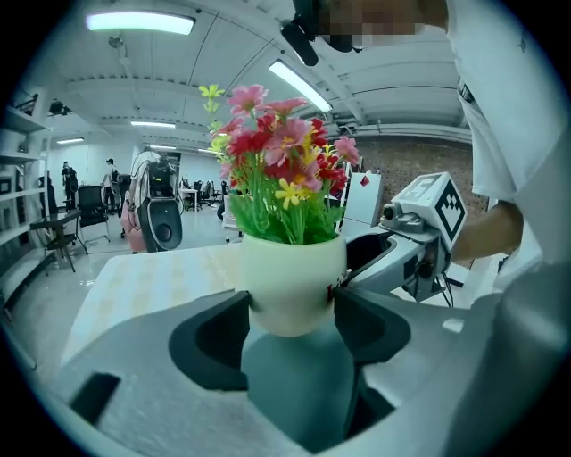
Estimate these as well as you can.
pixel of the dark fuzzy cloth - not found
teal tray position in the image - can't see any teal tray
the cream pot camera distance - 0.3 feet
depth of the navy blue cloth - navy blue cloth not visible
